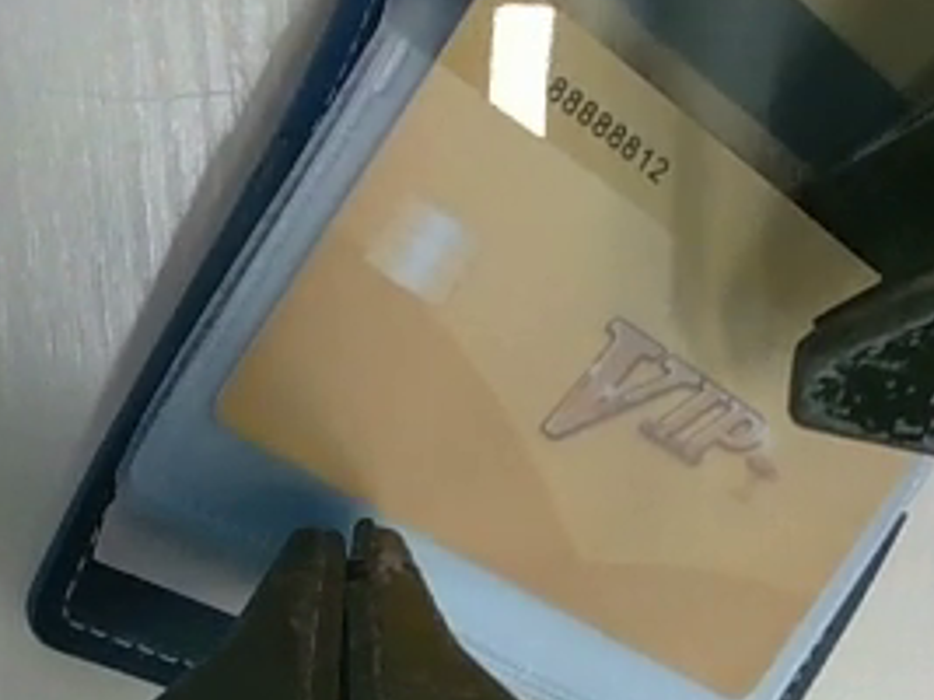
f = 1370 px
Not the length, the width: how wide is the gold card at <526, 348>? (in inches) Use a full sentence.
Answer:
Edge to edge, the gold card at <526, 348> spans 2.1 in.
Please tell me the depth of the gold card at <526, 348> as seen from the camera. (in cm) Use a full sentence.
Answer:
From where the picture was taken, the gold card at <526, 348> is about 14.7 cm away.
